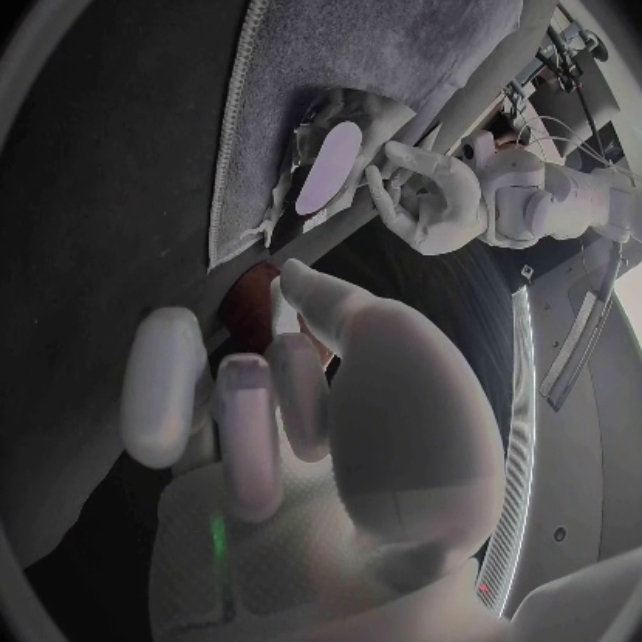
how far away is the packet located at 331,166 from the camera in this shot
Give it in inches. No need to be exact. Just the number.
6
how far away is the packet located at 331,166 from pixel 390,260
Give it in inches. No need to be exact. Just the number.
41
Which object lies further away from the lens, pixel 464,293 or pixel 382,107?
pixel 464,293
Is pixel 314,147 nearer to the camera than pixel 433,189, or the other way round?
pixel 314,147
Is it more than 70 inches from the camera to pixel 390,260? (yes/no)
no
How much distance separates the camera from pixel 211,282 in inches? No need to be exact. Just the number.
6
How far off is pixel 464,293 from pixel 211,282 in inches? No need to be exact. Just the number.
68
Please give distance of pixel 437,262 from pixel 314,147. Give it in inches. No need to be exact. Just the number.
59
